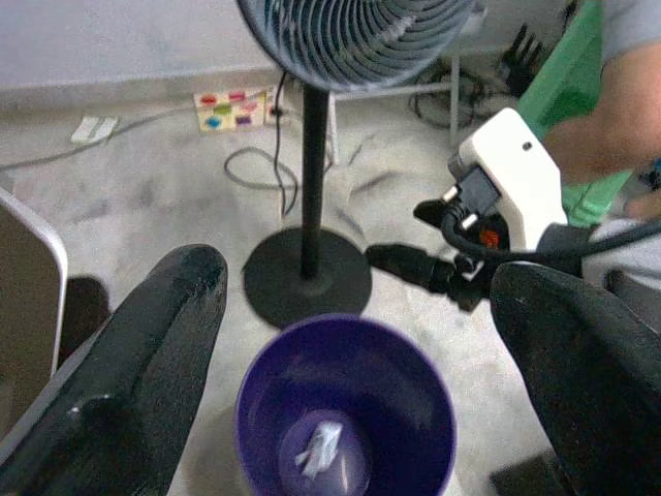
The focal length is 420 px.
which one closer to camera, the basin near 248,404 or the point at 130,183?
the basin near 248,404
Compare the depth of the point at 533,457 and the point at 49,228; which is closer to the camera?
the point at 49,228
The point at 244,433 is further than the point at 469,285 by how much?
209mm
Along the viewing direction, how far away is the point at 34,311?
291mm
What's the depth of the point at 321,88 in this frame?
457mm
